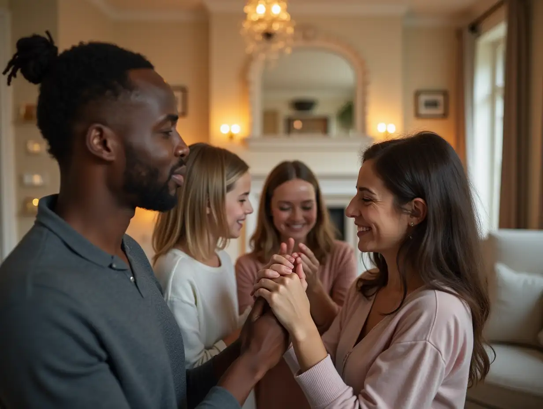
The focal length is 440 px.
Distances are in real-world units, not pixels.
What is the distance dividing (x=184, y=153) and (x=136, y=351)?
0.34 metres

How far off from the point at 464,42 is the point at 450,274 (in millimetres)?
4563

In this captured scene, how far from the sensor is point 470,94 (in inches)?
189

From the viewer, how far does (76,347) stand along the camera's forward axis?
0.61 meters

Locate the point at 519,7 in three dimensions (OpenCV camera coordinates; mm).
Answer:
(2151, -1711, 3805)

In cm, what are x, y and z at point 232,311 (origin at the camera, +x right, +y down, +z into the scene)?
(-13, 36, 148)

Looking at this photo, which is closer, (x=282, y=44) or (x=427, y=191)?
(x=427, y=191)

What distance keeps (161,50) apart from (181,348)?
4.90 m

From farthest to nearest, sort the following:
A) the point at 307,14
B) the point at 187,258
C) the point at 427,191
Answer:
the point at 307,14
the point at 187,258
the point at 427,191

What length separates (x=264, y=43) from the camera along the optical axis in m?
4.94

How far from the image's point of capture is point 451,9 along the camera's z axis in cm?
498

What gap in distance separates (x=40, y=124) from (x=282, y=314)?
627 millimetres

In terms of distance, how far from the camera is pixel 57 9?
13.1ft

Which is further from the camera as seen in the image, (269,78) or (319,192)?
(269,78)

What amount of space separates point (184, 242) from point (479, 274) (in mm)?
855

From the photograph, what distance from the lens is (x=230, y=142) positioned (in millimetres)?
5012

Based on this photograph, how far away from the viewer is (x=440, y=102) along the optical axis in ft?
17.0

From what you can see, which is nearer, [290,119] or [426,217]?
[426,217]

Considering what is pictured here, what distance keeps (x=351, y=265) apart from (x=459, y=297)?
2.73 ft

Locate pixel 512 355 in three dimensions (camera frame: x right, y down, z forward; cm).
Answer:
(126, 79, 230)

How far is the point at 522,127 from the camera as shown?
12.5 feet

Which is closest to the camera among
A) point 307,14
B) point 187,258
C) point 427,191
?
point 427,191

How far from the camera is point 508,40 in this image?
3.85 metres
